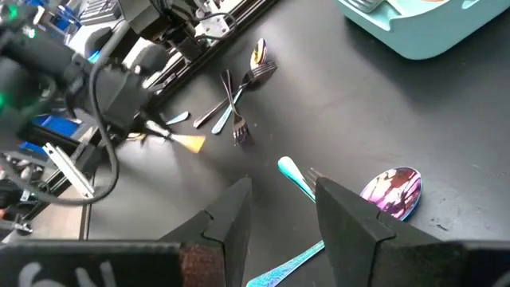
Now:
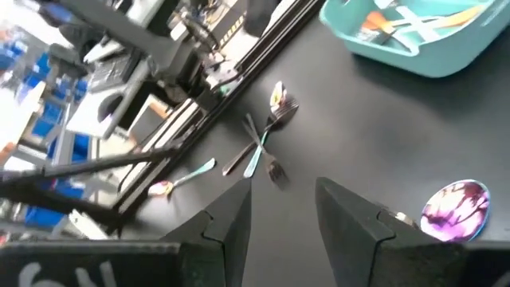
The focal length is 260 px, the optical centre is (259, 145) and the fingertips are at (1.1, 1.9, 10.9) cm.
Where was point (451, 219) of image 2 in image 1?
[380, 205]
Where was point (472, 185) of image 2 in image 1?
[402, 175]
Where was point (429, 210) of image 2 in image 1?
[364, 194]
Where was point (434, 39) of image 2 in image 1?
[409, 15]
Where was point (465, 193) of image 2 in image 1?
[393, 182]
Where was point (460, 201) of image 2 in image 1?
[388, 189]
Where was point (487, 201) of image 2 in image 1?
[417, 190]
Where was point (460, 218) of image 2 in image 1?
[388, 204]
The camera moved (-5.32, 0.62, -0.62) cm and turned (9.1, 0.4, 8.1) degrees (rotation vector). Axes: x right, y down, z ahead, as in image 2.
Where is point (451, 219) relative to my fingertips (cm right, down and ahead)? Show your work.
Match in image 1: (380, 205)
Lens distortion: small
With the camera's turn undone = (380, 205) rotated by (-9.1, -0.4, -8.1) degrees = (394, 231)
Disparity in x = 394 - 451 = -57 px
Pixels from centre = 394 - 259 = 135 px
Depth = (focal length * move right - pixels from centre * move ahead) / disparity = (260 * (-5.32) - 135 * (-0.62)) / (-57) = (-1383.2 - (-83.7)) / (-57) = -1299.5 / (-57) = 22.8 cm
Right of the camera: about 17.1 cm
Down from the camera: about 6.6 cm
Offset = (right, down, depth) - fingertips = (17.1, 6.6, 22.8) - (1.1, 1.9, 10.9) = (16.0, 4.7, 11.9) cm
Between the fingers? no
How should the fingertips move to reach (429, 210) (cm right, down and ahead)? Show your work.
Match in image 1: (364, 194)
Lens distortion: small
With the camera's turn undone = (364, 194) rotated by (-9.1, -0.4, -8.1) degrees = (375, 222)
Disparity in x = 375 - 429 = -54 px
Pixels from centre = 375 - 259 = 116 px
Depth = (focal length * move right - pixels from centre * move ahead) / disparity = (260 * (-5.32) - 116 * (-0.62)) / (-54) = (-1383.2 - (-71.92)) / (-54) = -1311.28 / (-54) = 24.3 cm
Right of the camera: about 16.1 cm
Down from the camera: about 6.2 cm
Offset = (right, down, depth) - fingertips = (16.1, 6.2, 24.3) - (1.1, 1.9, 10.9) = (15.0, 4.3, 13.4) cm
Between the fingers? no
